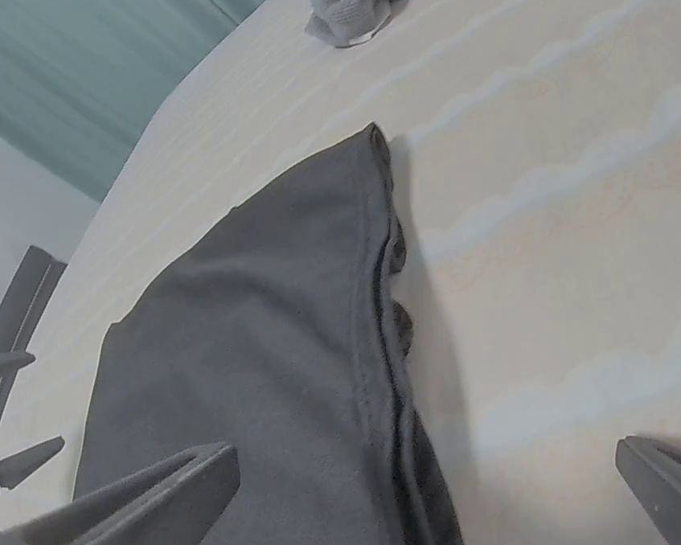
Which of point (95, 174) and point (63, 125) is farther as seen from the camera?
point (95, 174)

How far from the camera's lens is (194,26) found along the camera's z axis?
1.563 m

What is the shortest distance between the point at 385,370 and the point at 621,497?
7.7 centimetres

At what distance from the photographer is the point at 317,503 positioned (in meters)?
0.128

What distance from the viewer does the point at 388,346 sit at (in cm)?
13.7

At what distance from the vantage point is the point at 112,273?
22.48 inches

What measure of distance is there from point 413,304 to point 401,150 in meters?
0.094

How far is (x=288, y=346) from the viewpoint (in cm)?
17.5

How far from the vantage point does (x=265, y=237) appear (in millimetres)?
229

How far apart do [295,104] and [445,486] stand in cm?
34.2

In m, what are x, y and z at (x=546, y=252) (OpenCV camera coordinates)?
(0.066, -0.006, 0.124)

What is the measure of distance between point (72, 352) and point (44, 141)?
7.677ft

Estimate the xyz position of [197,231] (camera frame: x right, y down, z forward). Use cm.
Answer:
(-13.1, -3.6, 37.8)

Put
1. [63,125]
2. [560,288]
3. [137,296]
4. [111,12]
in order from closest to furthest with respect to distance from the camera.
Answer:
[560,288] < [137,296] < [111,12] < [63,125]

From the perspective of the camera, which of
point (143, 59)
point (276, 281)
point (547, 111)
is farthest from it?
point (143, 59)

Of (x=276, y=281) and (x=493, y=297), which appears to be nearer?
(x=493, y=297)

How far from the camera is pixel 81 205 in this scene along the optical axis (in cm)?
249.0

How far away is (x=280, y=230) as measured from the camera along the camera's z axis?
22.3 centimetres

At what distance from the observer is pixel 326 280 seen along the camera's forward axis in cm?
17.9

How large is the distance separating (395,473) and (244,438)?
0.074 m

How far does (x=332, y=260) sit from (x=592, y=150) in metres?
0.115

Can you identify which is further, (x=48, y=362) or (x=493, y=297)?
(x=48, y=362)

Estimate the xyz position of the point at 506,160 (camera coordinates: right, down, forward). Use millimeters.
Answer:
(66, -45, 155)
